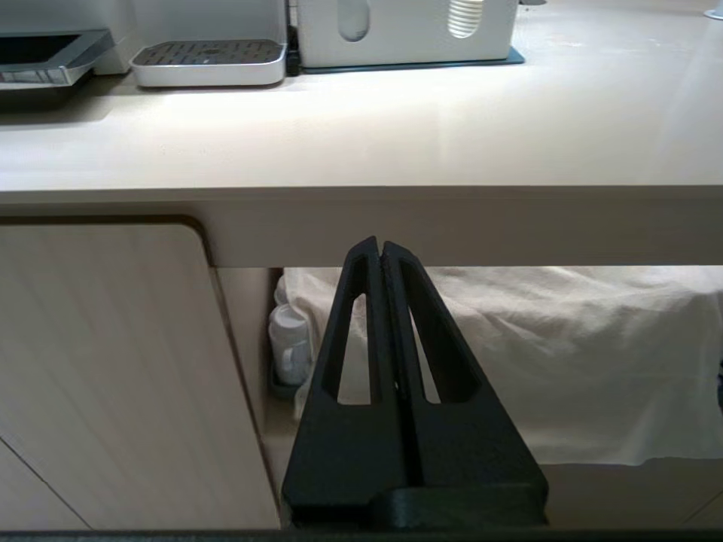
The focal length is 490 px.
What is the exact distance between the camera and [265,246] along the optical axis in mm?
487

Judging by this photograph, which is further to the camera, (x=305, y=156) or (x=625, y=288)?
(x=625, y=288)

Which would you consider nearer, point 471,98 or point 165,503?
point 471,98

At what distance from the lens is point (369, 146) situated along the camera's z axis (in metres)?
0.493

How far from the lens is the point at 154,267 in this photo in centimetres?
48.7

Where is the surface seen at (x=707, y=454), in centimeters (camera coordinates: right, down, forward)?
(55.2, 29.3, 79.8)

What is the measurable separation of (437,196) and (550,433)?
537 millimetres

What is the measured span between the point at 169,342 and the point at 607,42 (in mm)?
735

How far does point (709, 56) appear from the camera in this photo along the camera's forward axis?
2.239ft

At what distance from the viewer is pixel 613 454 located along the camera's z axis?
0.795 metres

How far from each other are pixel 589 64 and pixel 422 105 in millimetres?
263

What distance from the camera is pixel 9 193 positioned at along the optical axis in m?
0.431

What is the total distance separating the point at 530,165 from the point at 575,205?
55 mm

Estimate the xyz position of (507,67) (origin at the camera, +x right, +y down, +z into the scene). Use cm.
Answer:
(19.1, -26.7, 65.3)

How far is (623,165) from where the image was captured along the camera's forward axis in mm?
467

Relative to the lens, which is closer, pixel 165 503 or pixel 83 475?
pixel 83 475

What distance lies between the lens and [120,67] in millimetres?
624

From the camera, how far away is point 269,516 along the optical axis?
0.944 m

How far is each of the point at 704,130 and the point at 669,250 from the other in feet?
0.449

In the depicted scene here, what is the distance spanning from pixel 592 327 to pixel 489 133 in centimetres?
39.7

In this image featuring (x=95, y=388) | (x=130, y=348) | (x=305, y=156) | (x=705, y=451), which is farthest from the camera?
(x=705, y=451)

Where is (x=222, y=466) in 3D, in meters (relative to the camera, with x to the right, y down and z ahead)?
(-0.231, 0.325, 0.798)

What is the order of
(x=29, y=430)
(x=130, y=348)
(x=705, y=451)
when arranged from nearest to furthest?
1. (x=130, y=348)
2. (x=29, y=430)
3. (x=705, y=451)
